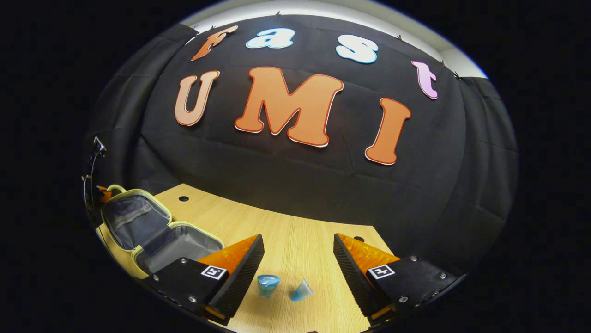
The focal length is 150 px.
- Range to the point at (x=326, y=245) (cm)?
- About 46.3 cm
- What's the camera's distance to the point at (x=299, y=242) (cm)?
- About 46.0 cm
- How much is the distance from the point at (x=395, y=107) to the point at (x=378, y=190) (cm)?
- About 37.6 cm
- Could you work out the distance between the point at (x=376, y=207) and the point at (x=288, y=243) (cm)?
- About 40.7 cm
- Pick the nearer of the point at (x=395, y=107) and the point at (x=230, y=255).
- The point at (x=230, y=255)
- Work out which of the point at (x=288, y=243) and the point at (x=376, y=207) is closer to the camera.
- The point at (x=288, y=243)
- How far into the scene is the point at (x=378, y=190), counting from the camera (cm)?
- About 52.9 cm
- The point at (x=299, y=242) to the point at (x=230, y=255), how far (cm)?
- About 42.7 cm
